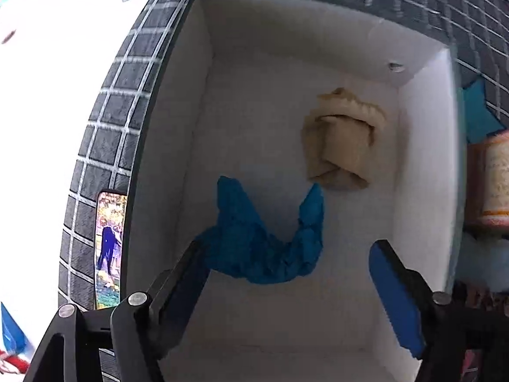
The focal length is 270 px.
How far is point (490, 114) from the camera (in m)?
0.272
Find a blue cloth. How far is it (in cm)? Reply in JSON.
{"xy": [241, 248], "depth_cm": 17.4}
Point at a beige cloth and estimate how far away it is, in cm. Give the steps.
Position in the image: (338, 133)
Opposite edges: (303, 128), (371, 148)
Size in pixels = √((371 − 303)² + (148 − 128)²) = 71 px
True size ≈ 6.0 cm
Depth = focal length × true size ÷ size in pixels = 270 × 6.0 ÷ 71 = 22.8 cm
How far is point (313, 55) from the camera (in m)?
0.226
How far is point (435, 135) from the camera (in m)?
0.187
